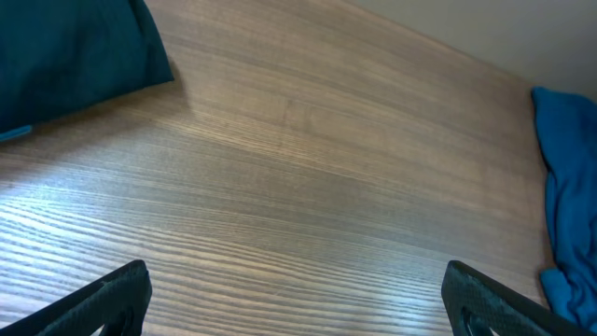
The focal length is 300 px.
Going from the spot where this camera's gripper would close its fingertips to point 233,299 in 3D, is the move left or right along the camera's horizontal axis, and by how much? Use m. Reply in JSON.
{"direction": "left", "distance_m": 0.068}

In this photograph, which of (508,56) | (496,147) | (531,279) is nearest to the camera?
(531,279)

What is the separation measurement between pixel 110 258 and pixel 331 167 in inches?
10.92

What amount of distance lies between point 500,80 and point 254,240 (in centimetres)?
67.0

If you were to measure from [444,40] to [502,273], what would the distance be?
1.565ft

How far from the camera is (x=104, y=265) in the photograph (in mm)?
286

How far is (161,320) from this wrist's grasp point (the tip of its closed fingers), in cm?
25.5

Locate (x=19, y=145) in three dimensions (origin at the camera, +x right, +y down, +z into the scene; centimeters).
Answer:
(-28.0, -2.4, 29.9)

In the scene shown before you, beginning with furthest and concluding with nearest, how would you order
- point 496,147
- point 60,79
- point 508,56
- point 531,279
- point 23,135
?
point 508,56 > point 496,147 > point 531,279 > point 23,135 > point 60,79

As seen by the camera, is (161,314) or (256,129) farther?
(256,129)

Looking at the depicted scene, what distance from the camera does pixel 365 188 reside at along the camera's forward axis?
430mm

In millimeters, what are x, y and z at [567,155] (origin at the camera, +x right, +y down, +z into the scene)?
(556, -28, 621)

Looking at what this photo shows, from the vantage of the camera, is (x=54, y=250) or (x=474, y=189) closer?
(x=54, y=250)

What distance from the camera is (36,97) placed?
0.869 feet

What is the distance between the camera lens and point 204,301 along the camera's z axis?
304 mm

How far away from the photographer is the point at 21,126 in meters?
0.283

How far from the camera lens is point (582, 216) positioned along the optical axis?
0.551 metres

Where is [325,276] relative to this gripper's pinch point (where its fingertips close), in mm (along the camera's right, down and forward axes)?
(31, 94, 263)

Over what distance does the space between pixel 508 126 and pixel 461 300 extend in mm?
672

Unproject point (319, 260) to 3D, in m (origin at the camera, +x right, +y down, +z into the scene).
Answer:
(0.024, 0.110, 0.363)

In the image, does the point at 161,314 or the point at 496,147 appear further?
the point at 496,147

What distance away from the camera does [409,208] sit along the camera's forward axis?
17.46 inches

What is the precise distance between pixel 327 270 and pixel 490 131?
17.90 inches

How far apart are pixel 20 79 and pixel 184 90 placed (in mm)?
164

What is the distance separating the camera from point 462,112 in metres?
0.582

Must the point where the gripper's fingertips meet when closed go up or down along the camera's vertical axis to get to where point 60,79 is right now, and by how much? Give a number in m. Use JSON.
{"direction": "up", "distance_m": 0.114}

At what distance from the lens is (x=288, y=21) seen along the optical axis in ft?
1.667
